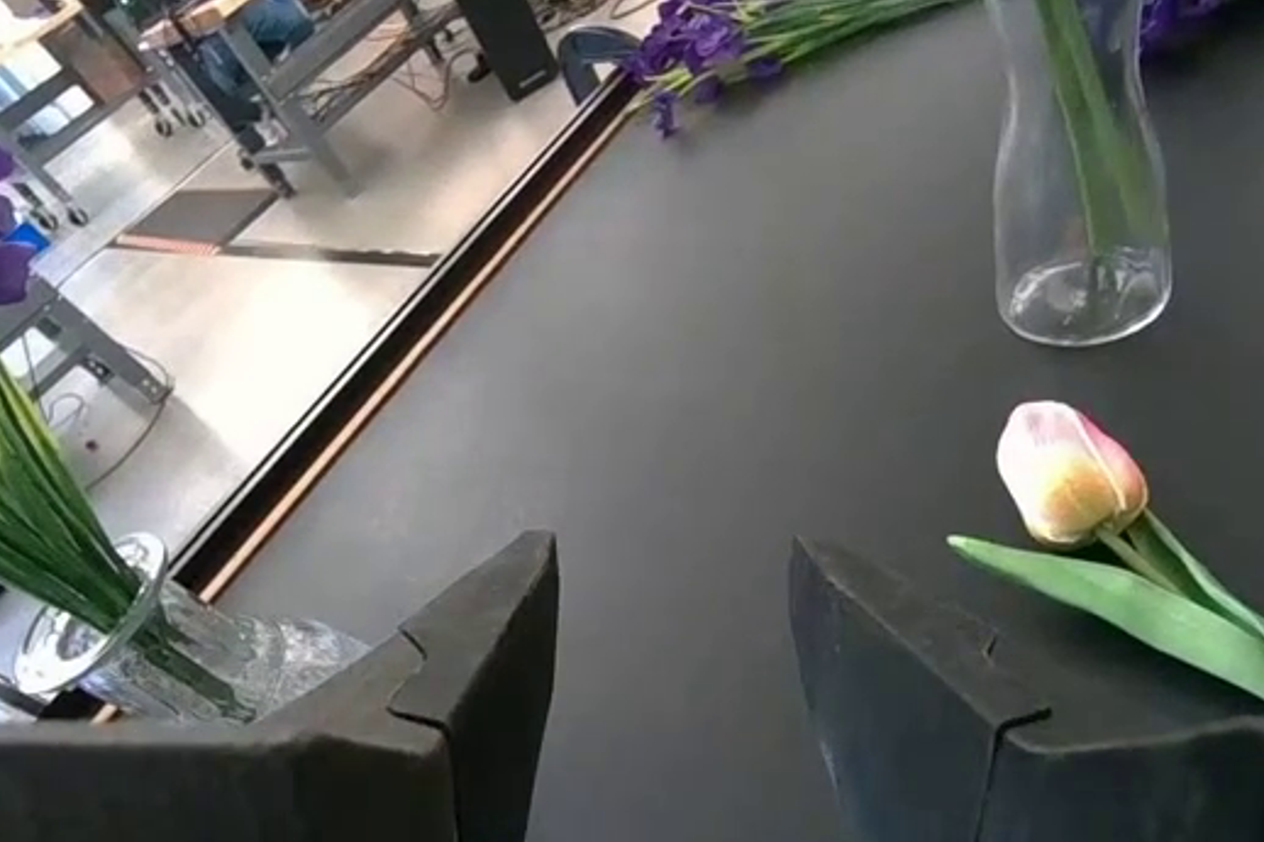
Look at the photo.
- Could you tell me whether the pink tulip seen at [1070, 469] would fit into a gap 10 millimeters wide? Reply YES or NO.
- NO
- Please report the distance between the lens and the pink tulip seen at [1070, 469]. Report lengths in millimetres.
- about 229 millimeters
